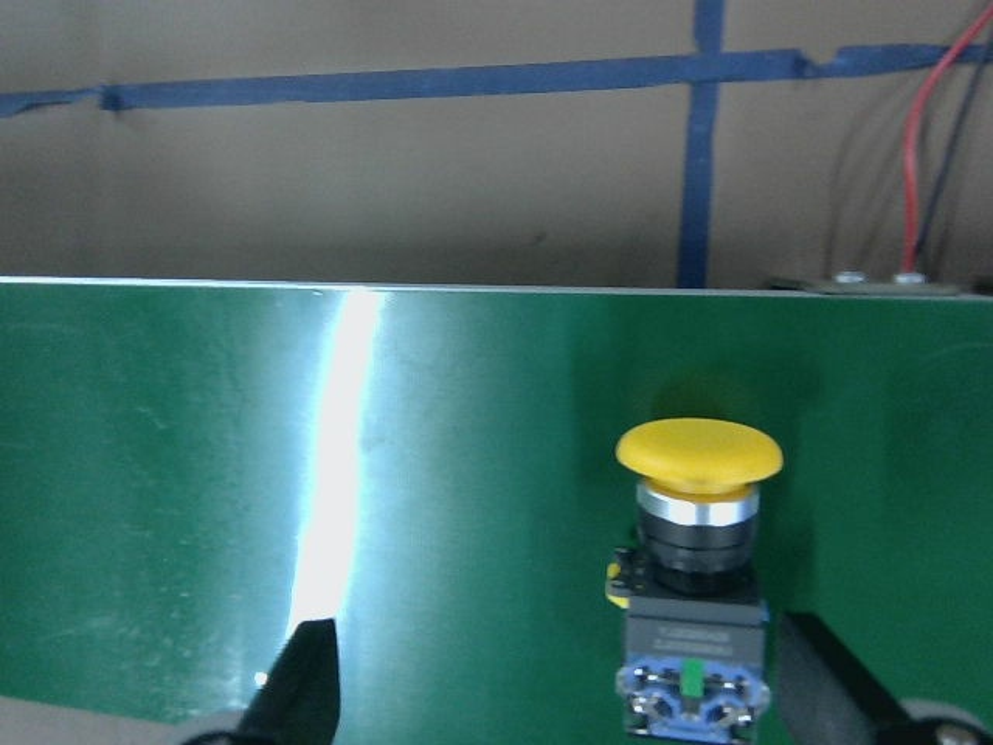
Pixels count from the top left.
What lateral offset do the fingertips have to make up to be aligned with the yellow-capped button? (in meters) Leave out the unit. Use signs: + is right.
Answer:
0.035
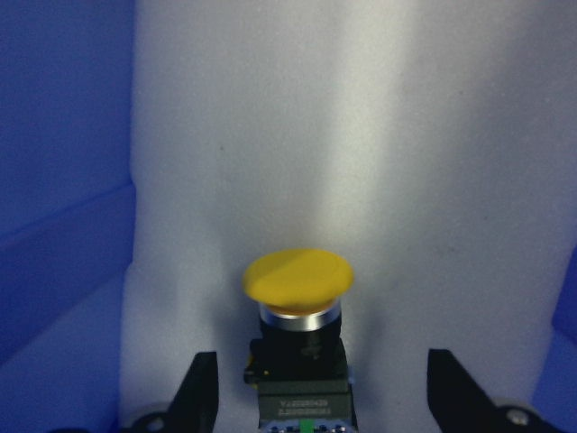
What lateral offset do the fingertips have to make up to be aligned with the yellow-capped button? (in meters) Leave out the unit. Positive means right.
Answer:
-0.009
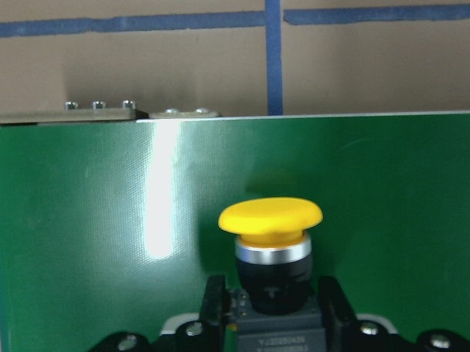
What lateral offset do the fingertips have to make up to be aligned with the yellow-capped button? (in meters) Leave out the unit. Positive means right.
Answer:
-0.005
